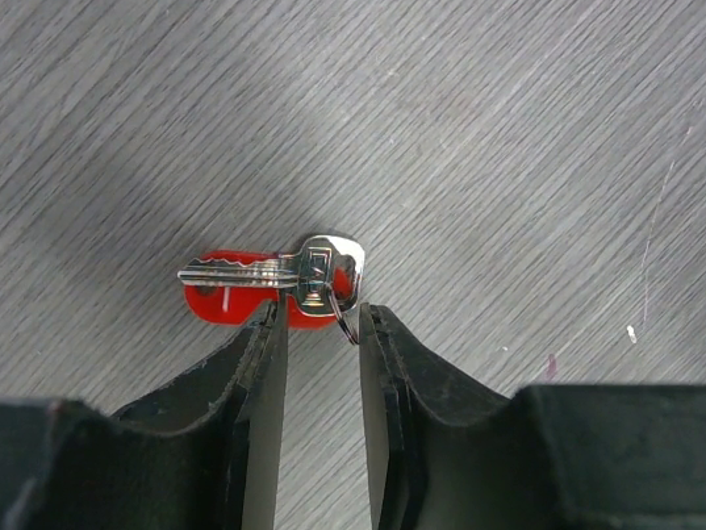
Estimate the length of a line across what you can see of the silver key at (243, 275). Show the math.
Actual span ≈ 5.3 cm
Edges: (179, 275), (362, 275)
Span in the image = 362 − 179 = 183 px
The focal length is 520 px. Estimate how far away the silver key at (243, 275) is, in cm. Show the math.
Depth = focal length × actual span / span in the image = 520 × 5.3 / 183 = 15.1 cm
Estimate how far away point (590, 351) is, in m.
0.19
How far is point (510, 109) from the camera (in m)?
0.16
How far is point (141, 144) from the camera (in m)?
0.14
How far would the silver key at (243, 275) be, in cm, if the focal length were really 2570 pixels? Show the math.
Depth = focal length × actual span / span in the image = 2570 × 5.3 / 183 = 74.4 cm
